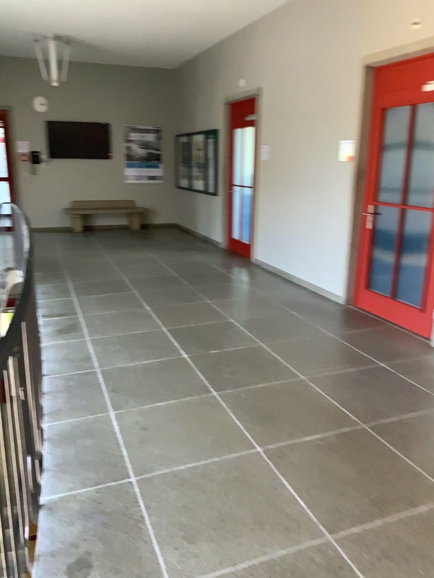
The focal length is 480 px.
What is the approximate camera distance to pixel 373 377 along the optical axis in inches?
137

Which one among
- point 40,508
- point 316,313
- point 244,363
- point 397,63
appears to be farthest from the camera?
point 316,313

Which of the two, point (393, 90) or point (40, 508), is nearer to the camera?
point (40, 508)

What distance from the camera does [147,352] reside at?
3.88 metres

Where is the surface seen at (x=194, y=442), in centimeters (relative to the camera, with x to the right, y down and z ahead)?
(-12, 88, 266)

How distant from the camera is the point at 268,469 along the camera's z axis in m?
2.43

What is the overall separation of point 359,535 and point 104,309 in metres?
3.44

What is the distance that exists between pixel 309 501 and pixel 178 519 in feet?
1.98

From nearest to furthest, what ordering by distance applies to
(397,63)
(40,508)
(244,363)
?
(40,508) < (244,363) < (397,63)

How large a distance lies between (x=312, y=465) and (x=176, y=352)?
1.68 m

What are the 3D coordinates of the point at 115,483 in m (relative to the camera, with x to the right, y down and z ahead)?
(-0.49, 0.97, 2.32)

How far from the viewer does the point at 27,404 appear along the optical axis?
6.67 ft

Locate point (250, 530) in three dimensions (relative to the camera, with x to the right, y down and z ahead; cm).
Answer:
(15, 105, 203)

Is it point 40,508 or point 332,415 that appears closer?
point 40,508

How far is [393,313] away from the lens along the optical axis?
4527 mm

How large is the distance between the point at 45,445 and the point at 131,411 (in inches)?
21.7

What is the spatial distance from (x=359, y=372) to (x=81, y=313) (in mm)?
2687

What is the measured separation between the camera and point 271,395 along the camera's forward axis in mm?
3211

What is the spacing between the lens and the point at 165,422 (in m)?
2.86

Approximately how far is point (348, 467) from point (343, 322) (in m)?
2.28

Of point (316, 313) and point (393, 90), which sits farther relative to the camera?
point (316, 313)

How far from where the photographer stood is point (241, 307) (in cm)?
499

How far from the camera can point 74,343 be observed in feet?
13.2
